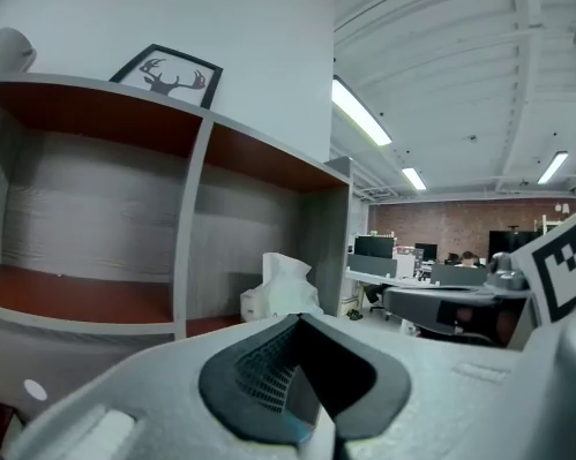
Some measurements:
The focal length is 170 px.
Query: I want to know how far the spot at pixel column 303, row 302 is from the camera. Answer in mm.
Result: 294 mm
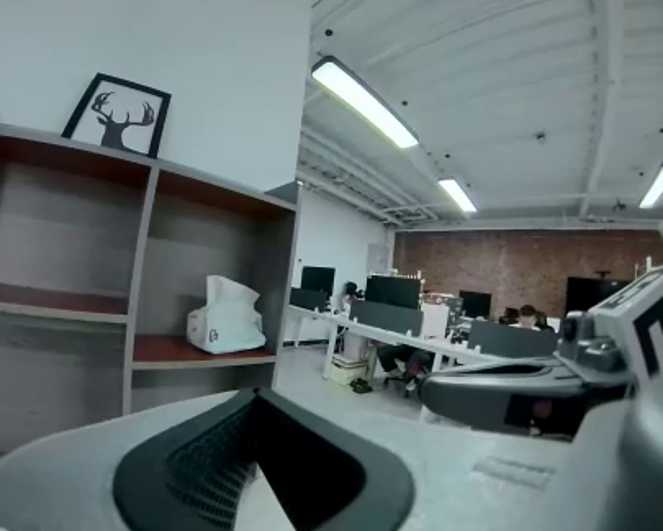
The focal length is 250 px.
Query: I want to know how far the spot at pixel column 313, row 76 is from the camera. Answer in mm.
Result: 1402 mm
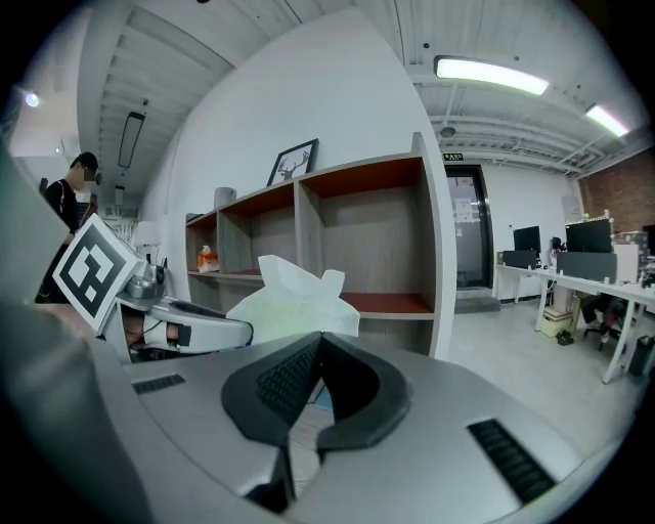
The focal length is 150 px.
Query: I want to know how far the spot at pixel column 205, row 197 is from the camera. Answer in mm.
Result: 676 mm
